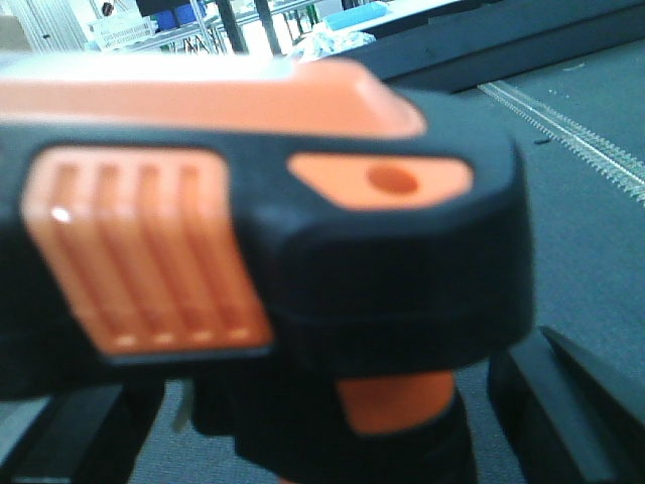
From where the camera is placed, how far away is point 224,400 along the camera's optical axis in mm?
82

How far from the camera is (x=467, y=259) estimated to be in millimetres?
53

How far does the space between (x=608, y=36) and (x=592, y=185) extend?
0.321m

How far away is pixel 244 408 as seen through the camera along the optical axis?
77mm

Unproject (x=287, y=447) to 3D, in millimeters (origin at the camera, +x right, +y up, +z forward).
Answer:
(-5, -36, 80)

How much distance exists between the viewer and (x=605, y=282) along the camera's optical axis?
260 mm

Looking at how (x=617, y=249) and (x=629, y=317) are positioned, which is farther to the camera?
(x=617, y=249)

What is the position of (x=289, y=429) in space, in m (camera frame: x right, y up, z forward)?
(-0.005, -0.032, 0.078)

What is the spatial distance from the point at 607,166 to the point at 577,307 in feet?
0.516

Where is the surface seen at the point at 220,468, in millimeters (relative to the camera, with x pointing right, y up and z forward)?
(-45, -110, 227)

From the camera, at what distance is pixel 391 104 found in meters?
0.065

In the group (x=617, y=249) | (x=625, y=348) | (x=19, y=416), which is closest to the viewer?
(x=19, y=416)

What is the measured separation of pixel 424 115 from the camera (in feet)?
0.215

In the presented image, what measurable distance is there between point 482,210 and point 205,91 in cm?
3.6

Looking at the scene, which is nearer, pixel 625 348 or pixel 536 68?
pixel 625 348

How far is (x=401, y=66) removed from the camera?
0.584 m

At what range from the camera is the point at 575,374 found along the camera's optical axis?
3.14 inches

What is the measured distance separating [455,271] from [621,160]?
0.374 metres

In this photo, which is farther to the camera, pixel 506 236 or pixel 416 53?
pixel 416 53

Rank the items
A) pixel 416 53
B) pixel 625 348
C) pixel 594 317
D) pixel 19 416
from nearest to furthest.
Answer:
pixel 19 416, pixel 625 348, pixel 594 317, pixel 416 53

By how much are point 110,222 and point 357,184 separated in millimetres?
25

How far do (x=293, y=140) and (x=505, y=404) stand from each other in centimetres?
6.4

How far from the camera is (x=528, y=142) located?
0.434m
